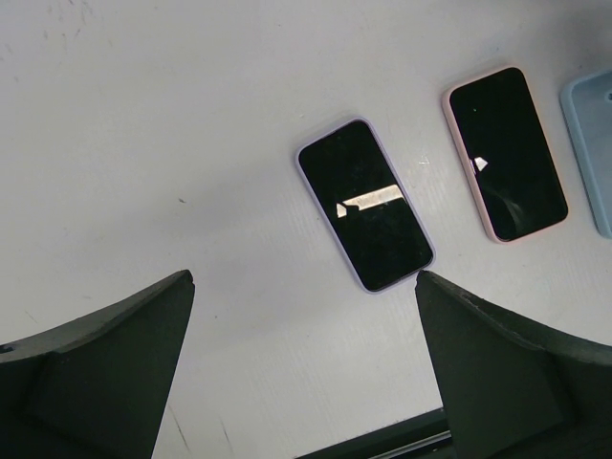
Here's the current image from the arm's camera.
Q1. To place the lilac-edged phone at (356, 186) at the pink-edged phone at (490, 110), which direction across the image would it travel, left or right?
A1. right

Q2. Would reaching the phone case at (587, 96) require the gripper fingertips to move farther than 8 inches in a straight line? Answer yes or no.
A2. yes

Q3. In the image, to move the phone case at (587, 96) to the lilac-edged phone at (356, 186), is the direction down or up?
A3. down

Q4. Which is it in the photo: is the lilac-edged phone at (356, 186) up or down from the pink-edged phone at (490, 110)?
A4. down

